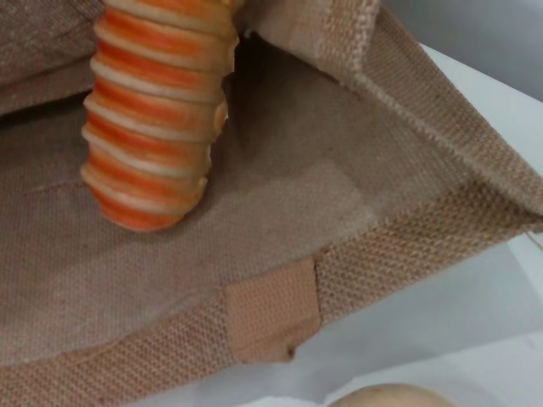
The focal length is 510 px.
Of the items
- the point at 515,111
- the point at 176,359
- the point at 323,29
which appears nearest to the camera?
the point at 323,29

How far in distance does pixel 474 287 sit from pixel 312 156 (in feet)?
0.312

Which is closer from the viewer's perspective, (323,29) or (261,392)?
(323,29)

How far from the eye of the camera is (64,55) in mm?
267

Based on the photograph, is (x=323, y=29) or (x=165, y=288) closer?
(x=323, y=29)

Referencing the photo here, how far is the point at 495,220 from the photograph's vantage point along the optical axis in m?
0.172

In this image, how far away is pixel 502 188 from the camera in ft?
0.537

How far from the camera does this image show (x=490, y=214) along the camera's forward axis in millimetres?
173

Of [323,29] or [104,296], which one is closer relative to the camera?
[323,29]

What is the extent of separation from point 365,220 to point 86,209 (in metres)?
0.153

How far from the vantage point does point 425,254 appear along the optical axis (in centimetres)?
17.9

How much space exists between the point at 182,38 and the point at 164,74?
0.016m

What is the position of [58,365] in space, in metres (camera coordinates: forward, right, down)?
(0.223, -0.094, 0.069)

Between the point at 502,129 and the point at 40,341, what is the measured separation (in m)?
0.256

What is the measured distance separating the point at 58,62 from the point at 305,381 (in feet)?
0.664

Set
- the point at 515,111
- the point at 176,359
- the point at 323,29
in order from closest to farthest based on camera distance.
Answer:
the point at 323,29, the point at 176,359, the point at 515,111

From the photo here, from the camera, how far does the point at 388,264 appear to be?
0.186m

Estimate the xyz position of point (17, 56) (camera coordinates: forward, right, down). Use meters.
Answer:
(0.260, -0.130, -0.074)

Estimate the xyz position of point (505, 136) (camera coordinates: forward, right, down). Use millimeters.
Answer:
(280, 123, -37)

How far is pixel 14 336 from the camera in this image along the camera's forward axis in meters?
0.236

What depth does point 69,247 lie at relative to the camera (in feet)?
0.853

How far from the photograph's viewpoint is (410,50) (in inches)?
10.35
